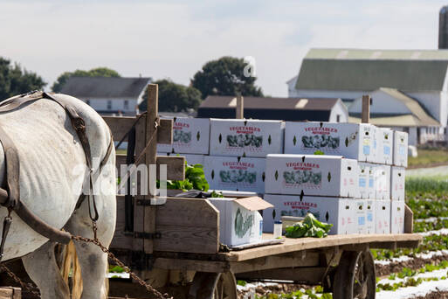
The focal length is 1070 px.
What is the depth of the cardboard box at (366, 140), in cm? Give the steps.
Opposite edges: (369, 123), (366, 162)
Actual span ≈ 38.3 cm
Apparent span = √((369 - 366)² + (162 - 123)²) = 39 px
Depth = focal length × actual span / apparent span = 1070 × 38.3 / 39 = 1050.8 cm
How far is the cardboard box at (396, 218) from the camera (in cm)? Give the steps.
Opposite edges: (397, 199), (396, 234)
Actual span ≈ 37.7 cm
Apparent span = √((397 - 396)² + (234 - 199)²) = 35 px
Depth = focal length × actual span / apparent span = 1070 × 37.7 / 35 = 1152.5 cm
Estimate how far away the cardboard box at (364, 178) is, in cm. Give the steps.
Opposite edges: (367, 162), (365, 199)
Actual span ≈ 37.1 cm
Apparent span = √((367 - 365)² + (199 - 162)²) = 37 px
Depth = focal length × actual span / apparent span = 1070 × 37.1 / 37 = 1072.9 cm
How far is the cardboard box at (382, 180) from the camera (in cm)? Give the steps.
Opposite edges: (381, 164), (380, 199)
Actual span ≈ 37.5 cm
Apparent span = √((381 - 380)² + (199 - 164)²) = 35 px
Depth = focal length × actual span / apparent span = 1070 × 37.5 / 35 = 1146.4 cm
